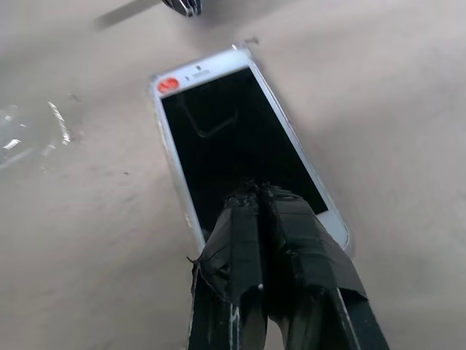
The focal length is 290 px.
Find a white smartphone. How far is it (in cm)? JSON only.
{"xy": [207, 124], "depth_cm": 14.6}
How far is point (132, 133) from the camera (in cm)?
15.1
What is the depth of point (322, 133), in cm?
13.9
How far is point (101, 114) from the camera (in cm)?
15.9
